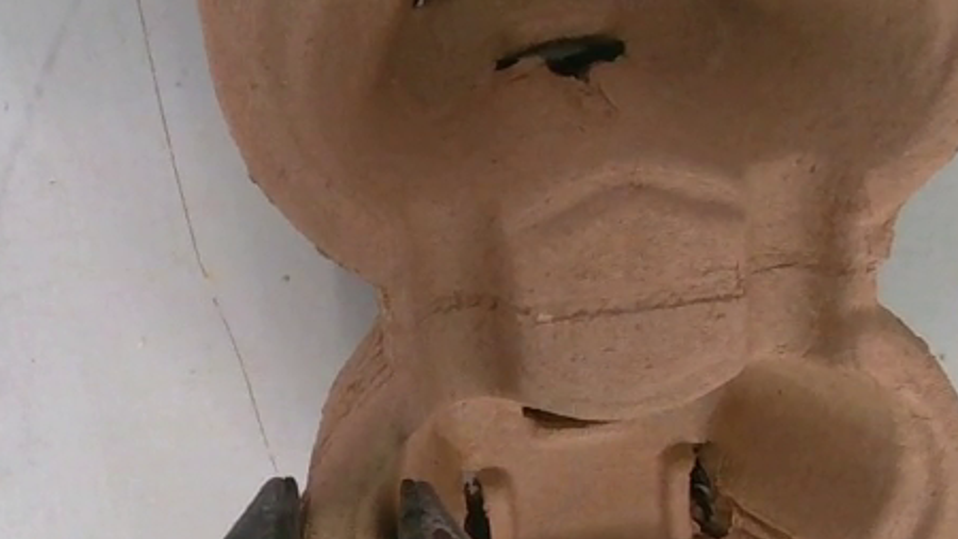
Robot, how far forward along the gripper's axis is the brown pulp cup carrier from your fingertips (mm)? 31
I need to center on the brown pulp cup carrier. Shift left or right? right
